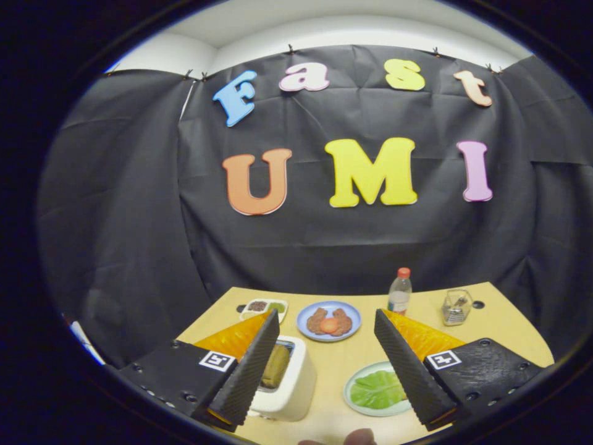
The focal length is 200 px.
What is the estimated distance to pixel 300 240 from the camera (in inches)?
33.83

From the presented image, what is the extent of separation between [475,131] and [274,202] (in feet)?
3.29

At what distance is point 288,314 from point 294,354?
0.37 metres

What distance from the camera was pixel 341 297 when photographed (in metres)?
0.69

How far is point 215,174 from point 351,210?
65.4 centimetres

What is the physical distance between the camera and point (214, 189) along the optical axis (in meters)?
0.88

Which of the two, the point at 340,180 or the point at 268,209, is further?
the point at 268,209

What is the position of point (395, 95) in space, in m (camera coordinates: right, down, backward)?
(0.395, -0.647, -0.610)

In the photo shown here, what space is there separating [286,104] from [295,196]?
0.50m

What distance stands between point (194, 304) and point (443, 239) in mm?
1275

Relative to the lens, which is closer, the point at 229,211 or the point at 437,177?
the point at 437,177

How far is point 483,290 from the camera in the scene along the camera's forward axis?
0.47 metres

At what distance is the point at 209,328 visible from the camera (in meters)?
0.56

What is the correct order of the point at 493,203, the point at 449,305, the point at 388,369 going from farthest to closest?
1. the point at 493,203
2. the point at 449,305
3. the point at 388,369

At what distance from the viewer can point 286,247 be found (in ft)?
2.88

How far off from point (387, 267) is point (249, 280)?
26.46 inches

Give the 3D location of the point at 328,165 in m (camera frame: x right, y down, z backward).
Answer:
(0.127, -0.266, -0.779)

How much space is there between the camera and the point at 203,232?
927mm

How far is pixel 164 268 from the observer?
0.77 meters

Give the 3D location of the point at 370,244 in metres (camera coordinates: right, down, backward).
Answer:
(0.306, 0.105, -0.780)

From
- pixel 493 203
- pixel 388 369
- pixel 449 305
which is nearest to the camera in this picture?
pixel 388 369

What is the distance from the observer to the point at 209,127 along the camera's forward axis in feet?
2.73

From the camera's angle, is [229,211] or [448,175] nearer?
[448,175]
